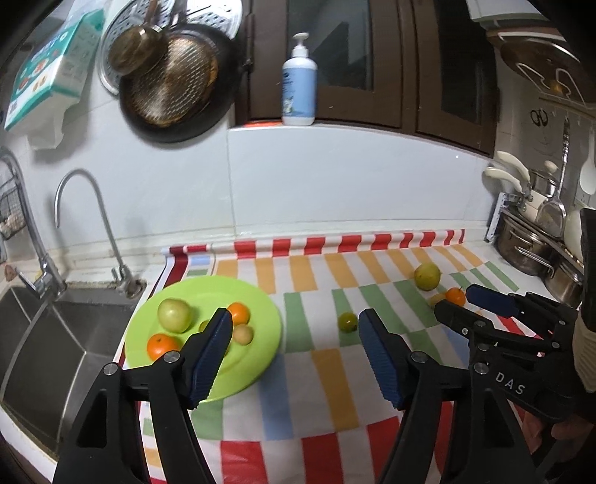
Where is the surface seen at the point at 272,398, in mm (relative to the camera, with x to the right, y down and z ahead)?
(-24, 157, 210)

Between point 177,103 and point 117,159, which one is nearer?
point 177,103

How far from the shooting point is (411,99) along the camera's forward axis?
1.287ft

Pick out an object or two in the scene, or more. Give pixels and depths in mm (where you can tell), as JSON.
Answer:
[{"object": "small yellowish fruit", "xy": [243, 334], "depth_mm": 261}, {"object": "soap bottle", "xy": [299, 82], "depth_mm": 314}, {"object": "green plate", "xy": [261, 309], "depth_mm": 311}, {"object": "orange", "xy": [238, 313], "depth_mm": 285}, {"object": "steel sink", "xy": [45, 335]}, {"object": "large green apple", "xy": [174, 315], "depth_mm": 258}]

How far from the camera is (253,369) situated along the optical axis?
0.226m

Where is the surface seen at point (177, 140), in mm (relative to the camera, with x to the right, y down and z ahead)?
(-203, -194, 323)

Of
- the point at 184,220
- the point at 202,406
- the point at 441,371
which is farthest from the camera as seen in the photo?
the point at 184,220

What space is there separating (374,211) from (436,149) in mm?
210

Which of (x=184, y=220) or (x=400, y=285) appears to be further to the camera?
(x=184, y=220)

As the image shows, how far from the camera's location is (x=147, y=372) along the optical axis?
62 mm

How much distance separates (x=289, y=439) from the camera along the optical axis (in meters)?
0.169

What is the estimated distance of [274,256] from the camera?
0.454 m

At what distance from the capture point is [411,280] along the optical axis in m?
0.387

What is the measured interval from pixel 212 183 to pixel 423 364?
411 mm

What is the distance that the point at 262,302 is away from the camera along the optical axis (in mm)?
320

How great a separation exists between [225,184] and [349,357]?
347mm

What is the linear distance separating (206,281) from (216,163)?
206 mm

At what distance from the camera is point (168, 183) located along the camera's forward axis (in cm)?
36.8
